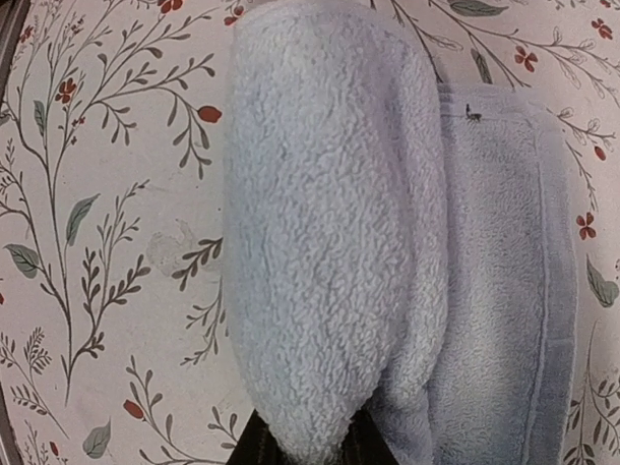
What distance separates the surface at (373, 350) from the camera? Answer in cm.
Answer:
7.0 centimetres
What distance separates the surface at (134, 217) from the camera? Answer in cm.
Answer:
13.4 centimetres
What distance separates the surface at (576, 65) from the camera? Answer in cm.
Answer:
12.8 centimetres
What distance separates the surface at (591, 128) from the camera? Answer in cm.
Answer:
12.4 centimetres
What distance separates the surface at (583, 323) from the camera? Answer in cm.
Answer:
11.4 centimetres
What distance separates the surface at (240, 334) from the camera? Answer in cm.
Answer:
7.2 centimetres
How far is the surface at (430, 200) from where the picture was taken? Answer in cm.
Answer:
8.9 centimetres
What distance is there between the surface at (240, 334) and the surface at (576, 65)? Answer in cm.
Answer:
19.6 centimetres
